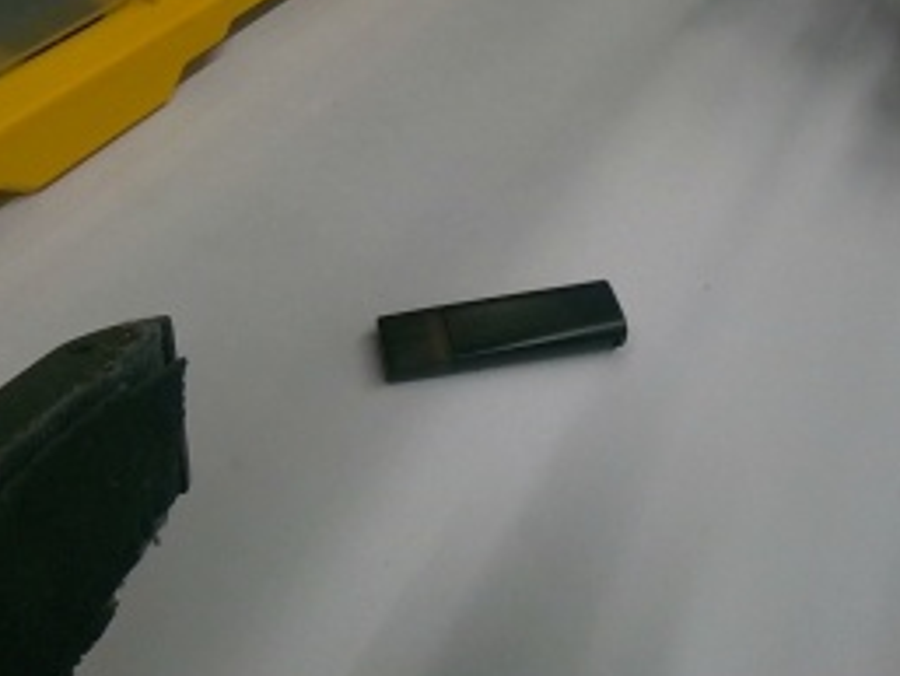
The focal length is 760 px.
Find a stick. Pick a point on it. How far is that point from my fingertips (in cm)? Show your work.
Where the fingertips would meet: at (555, 338), depth ≈ 11.2 cm
Stick: at (506, 334), depth ≈ 18.5 cm
Ahead = object depth - fingertip depth = 18.5 - 11.2 = 7.3 cm
Right of the fingertips ≈ -0.5 cm
Down from the fingertips ≈ 0.3 cm
Straight-line distance = √(ahead² + right² + down²) = √(7.3² + (-0.5)² + 0.3²) = 7.3 cm
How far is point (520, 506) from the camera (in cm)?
16.7
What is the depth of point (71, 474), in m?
0.07
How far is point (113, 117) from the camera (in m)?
0.21
